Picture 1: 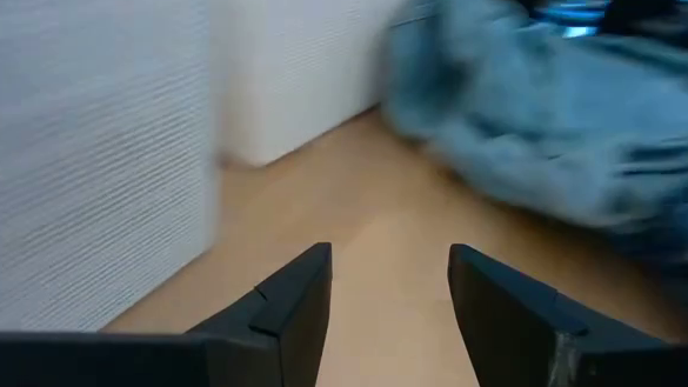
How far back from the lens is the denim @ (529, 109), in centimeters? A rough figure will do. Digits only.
33
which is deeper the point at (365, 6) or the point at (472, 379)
point at (365, 6)
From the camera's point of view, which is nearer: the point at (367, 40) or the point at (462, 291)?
point at (462, 291)
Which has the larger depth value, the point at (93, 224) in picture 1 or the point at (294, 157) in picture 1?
point at (294, 157) in picture 1
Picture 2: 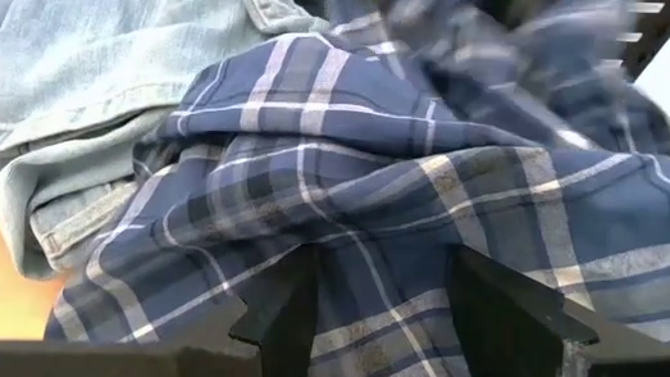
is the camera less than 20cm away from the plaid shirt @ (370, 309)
yes
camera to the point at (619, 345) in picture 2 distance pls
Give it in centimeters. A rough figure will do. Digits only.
6
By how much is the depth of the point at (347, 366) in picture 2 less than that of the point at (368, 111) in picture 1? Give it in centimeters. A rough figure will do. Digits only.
40
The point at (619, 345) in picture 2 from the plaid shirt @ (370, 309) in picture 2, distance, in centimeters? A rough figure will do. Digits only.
5
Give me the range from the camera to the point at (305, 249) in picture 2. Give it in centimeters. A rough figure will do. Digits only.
10
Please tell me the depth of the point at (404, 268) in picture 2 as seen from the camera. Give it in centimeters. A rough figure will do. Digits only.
10
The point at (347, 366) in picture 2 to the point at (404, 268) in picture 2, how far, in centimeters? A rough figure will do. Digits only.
3
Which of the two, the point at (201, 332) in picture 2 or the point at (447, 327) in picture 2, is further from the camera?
point at (447, 327) in picture 2
